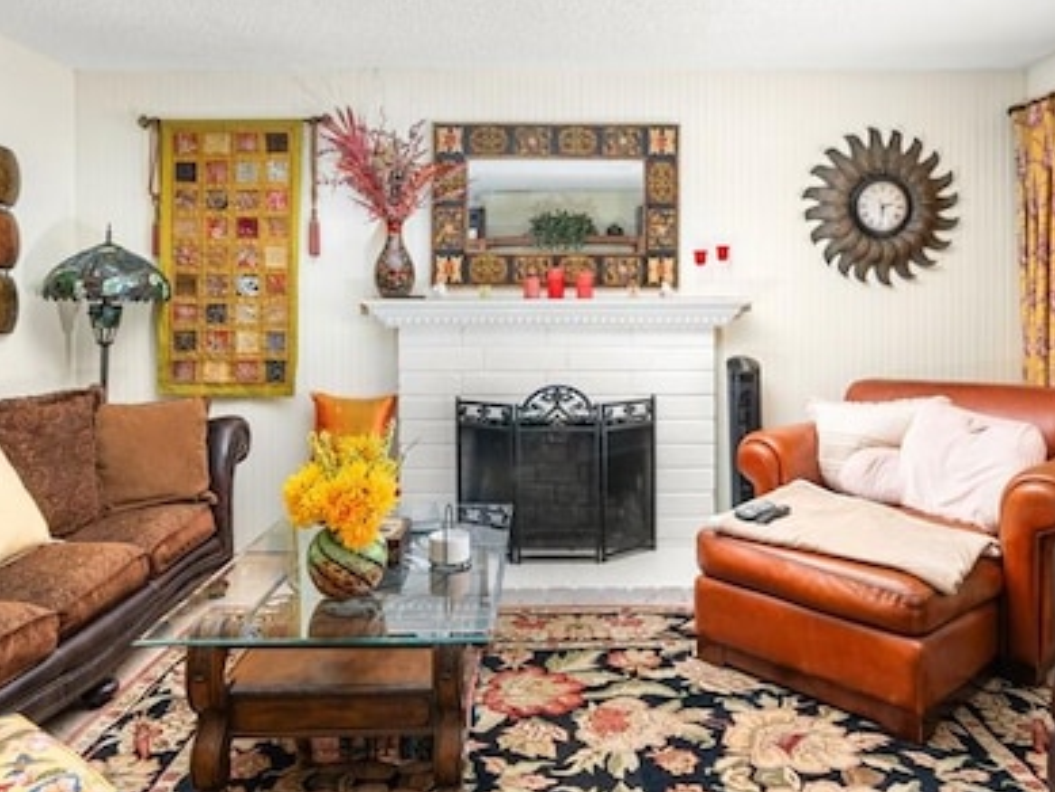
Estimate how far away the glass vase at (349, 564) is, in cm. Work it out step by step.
Endpoints: (305, 561), (388, 561)
Physical span ≈ 21.6 cm
Span in pixels = 388 − 305 = 83 px
Focal length ≈ 780 px
Depth = focal length × physical span ÷ span in pixels = 780 × 21.6 ÷ 83 = 203.0 cm
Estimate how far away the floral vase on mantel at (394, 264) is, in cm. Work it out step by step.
Endpoints: (395, 220), (394, 298)
Physical span ≈ 38.2 cm
Span in pixels = √((395 − 394)² + (298 − 220)²) = 78 px
Depth = focal length × physical span ÷ span in pixels = 780 × 38.2 ÷ 78 = 382.0 cm
